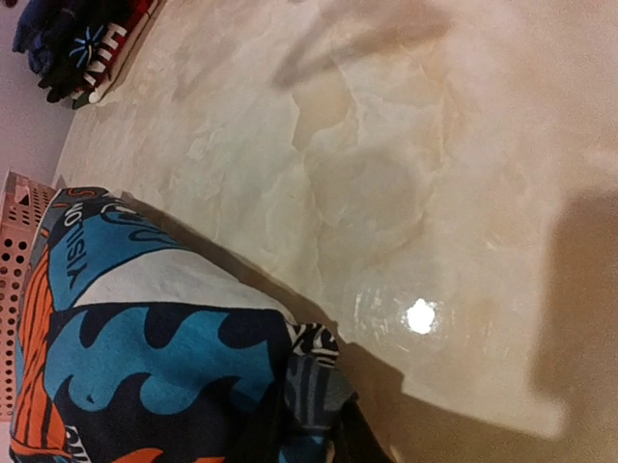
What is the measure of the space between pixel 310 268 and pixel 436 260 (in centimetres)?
4.4

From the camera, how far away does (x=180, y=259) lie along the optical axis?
4.29 inches

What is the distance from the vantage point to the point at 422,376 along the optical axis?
0.08 m

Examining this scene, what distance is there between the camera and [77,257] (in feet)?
0.37

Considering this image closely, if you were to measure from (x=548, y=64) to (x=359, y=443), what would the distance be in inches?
4.79

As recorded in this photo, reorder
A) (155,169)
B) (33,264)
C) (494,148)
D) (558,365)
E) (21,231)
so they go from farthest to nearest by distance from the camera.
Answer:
1. (21,231)
2. (155,169)
3. (33,264)
4. (494,148)
5. (558,365)

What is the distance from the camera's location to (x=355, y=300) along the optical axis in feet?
0.34

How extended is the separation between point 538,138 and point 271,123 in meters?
0.11

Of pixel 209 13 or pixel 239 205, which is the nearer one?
pixel 239 205

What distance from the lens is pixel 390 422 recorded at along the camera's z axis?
0.09 m

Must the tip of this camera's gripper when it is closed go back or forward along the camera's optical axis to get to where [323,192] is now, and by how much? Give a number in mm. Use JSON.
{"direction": "forward", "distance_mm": 25}

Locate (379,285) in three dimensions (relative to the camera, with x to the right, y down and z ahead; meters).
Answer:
(0.023, 0.018, 0.098)

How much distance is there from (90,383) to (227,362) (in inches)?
1.92

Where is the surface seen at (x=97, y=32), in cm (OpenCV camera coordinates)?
(-22.0, -20.4, 25.4)

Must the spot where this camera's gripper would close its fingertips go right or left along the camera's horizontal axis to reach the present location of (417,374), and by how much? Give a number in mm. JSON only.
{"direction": "right", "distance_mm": 32}

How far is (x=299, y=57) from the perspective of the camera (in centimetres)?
14.1

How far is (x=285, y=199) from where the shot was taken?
0.13 metres

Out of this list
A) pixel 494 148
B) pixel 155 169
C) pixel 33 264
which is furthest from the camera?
pixel 155 169

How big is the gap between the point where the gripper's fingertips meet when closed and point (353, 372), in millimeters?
16

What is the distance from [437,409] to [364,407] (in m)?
0.02

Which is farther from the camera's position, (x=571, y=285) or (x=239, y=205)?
(x=239, y=205)

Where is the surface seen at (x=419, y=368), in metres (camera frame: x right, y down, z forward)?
(0.033, 0.041, 0.086)

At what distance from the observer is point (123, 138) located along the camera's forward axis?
24.8 centimetres

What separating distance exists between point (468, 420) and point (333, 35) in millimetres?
157

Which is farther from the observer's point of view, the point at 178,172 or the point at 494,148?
the point at 178,172

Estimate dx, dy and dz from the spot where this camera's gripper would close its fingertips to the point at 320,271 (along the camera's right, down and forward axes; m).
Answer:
(0.004, -0.037, 0.019)

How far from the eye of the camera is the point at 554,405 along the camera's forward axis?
0.06m
